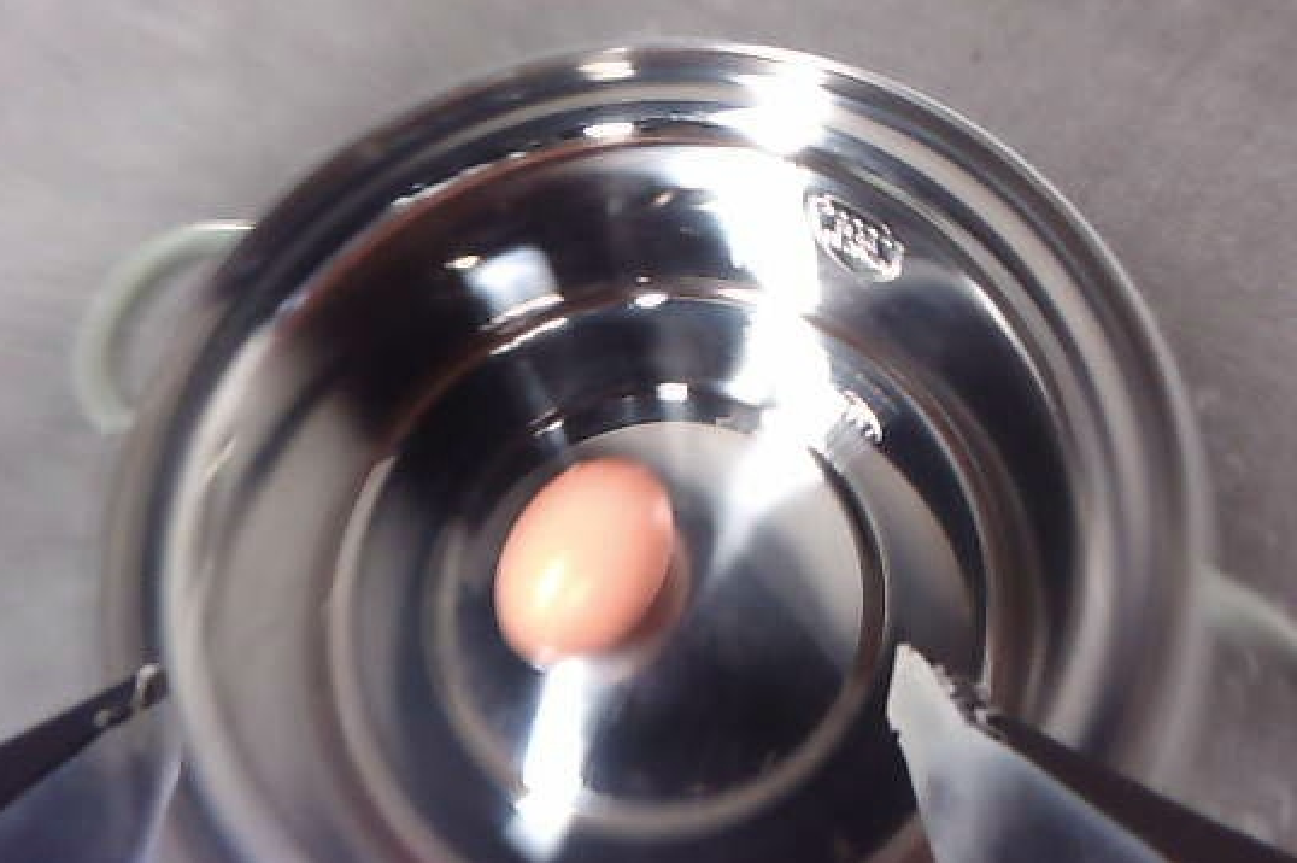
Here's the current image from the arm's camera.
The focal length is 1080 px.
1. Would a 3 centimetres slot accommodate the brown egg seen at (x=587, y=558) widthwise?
No
